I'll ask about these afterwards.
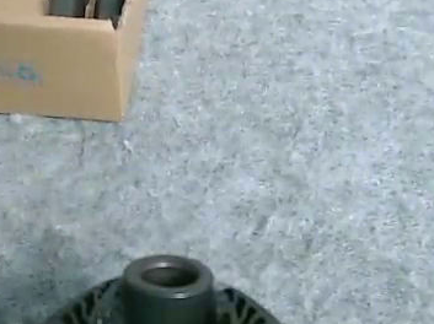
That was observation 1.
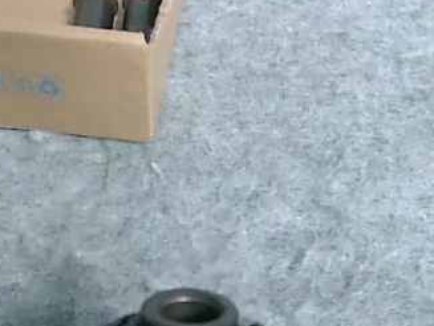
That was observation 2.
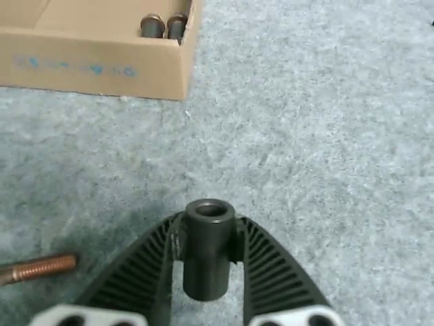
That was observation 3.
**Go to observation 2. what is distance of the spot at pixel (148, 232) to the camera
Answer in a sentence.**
The z-distance from the camera to the spot at pixel (148, 232) is 21.7 centimetres.

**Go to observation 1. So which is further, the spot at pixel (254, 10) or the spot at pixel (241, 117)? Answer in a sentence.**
Measured from the camera, the farther of the spot at pixel (254, 10) and the spot at pixel (241, 117) is the spot at pixel (254, 10).

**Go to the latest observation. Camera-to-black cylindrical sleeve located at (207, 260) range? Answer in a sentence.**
Along the camera's viewing axis, the black cylindrical sleeve located at (207, 260) is 11.6 centimetres out.

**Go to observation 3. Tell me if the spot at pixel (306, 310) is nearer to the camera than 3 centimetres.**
Nope.

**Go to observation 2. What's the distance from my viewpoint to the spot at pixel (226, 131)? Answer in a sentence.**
The distance from the camera to the spot at pixel (226, 131) is 25.3 centimetres.

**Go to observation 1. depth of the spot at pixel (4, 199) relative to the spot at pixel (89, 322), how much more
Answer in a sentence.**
The distance from the camera to the spot at pixel (4, 199) exceeds that to the spot at pixel (89, 322) by 10.7 centimetres.

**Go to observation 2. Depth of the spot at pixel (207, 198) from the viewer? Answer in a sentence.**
The camera is separated from the spot at pixel (207, 198) by 22.9 centimetres.

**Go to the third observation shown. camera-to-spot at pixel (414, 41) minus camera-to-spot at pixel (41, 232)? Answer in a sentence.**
The offset in depth of the spot at pixel (414, 41) relative to the spot at pixel (41, 232) is 10.7 centimetres.

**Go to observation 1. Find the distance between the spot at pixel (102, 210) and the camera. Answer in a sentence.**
The spot at pixel (102, 210) is at a depth of 21.4 centimetres.

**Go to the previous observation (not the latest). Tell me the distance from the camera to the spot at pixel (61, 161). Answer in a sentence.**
Looking through the camera, the spot at pixel (61, 161) is about 23.8 centimetres away.

